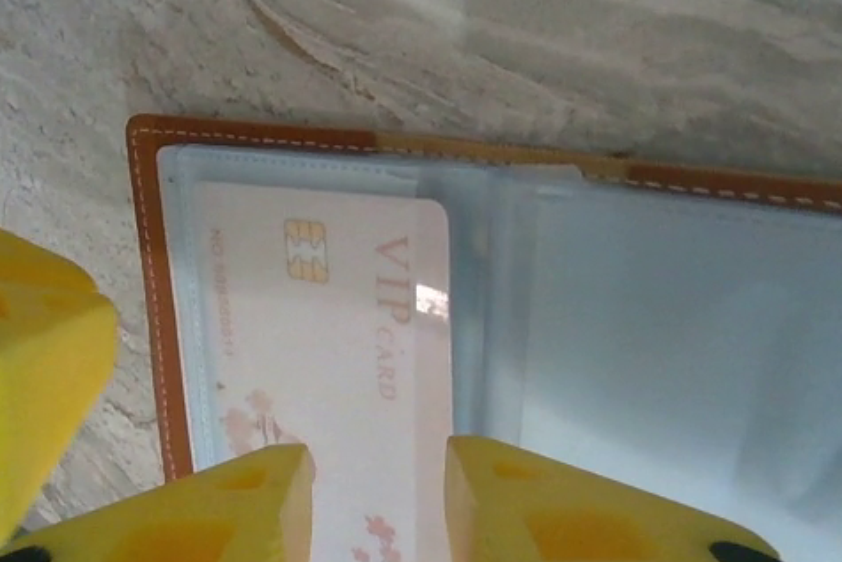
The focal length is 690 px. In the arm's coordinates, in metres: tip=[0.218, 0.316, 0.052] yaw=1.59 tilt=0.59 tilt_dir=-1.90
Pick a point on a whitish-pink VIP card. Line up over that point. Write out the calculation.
Whitish-pink VIP card: pixel (335, 351)
Where the gripper would land: (473, 376)
Error right in the image ~ -0.027 m
Error up in the image ~ 0.000 m
Image right, in the arm's axes = (cos(yaw), sin(yaw)) = (cos(1.59), sin(1.59)) = (-0.019, 1.000)
Image up, in the arm's axes = (-sin(yaw), cos(yaw)) = (-1.000, -0.019)
Move = error right * image right + error up * image up = -0.027 * (-0.019, 1.000) + 0.000 * (-1.000, -0.019) = (0.001, -0.027) m
New position = tip + move = (0.218, 0.316) + (0.001, -0.027) = (0.219, 0.289) m
Distance to move = sqrt(0.001**2 + (-0.027)**2) = 0.027 m
Lined up to begin with (within 0.02 m)? 0.027 >= 0.02, so no
